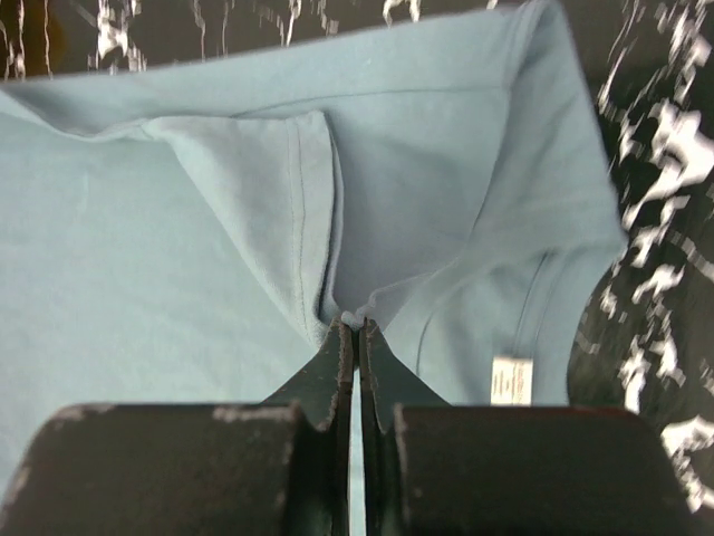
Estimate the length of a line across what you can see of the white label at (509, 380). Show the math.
Real span ≈ 2.0 cm
Edge pixels: (492, 380), (531, 382)
Apparent span = √((531 − 492)² + (382 − 380)²) = 39 px
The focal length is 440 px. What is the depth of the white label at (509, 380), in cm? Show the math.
Depth = focal length × real span / apparent span = 440 × 2.0 / 39 = 22.6 cm
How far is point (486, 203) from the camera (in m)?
0.234
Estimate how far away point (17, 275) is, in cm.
35.5
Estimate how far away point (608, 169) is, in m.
0.217
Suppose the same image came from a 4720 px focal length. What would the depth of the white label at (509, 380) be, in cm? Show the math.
Depth = focal length × real span / apparent span = 4720 × 2.0 / 39 = 242.1 cm
